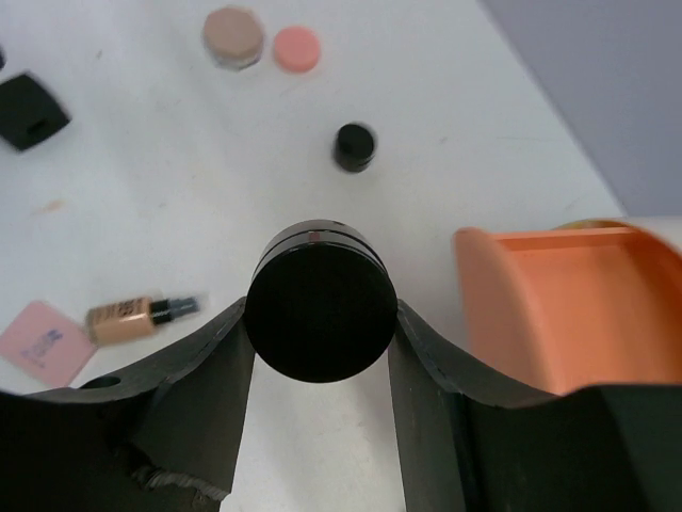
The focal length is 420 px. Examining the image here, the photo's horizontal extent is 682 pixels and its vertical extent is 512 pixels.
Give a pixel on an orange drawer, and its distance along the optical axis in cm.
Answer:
[565,299], 27.7 cm

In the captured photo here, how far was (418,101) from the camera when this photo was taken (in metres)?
0.516

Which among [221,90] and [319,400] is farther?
[221,90]

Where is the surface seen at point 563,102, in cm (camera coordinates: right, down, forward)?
(28.6, -20.5, 53.3)

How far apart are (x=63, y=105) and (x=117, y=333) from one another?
26.7 cm

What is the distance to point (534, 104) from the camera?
0.542m

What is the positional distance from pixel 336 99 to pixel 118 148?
0.250m

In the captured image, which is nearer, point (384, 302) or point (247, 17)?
point (384, 302)

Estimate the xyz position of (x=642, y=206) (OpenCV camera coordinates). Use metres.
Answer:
(0.362, -0.067, 0.497)

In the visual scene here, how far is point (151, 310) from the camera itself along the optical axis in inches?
14.86

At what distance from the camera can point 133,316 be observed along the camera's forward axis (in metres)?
0.366

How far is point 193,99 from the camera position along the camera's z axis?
0.471m

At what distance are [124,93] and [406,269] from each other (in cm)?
36.9

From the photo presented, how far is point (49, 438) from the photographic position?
0.151 ft

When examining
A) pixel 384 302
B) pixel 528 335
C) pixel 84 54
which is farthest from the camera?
pixel 84 54

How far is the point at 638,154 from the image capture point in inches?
18.63

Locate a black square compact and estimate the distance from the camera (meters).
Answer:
[27, 110], 0.417 meters

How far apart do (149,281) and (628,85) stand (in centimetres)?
54.9

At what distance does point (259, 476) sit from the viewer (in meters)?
0.378
